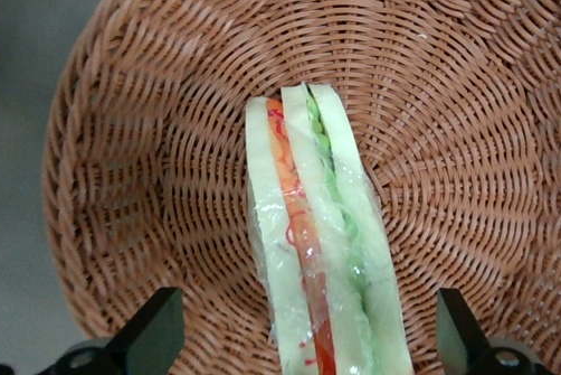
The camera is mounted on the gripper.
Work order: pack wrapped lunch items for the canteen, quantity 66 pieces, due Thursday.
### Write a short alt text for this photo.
A wrapped sandwich resting in a brown wicker basket between two dark gripper fingers.

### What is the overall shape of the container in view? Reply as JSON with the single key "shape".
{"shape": "round"}

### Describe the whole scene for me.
A layered sandwich in clear plastic wrap lies in a brown woven basket. It has pale bread with orange-red and green fillings. Two dark gripper fingers show at the bottom of the picture, and a plain grey surface is visible at the left.

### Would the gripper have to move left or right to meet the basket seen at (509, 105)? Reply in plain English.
Right for the basket seen at (509, 105).

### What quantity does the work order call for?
66 pieces

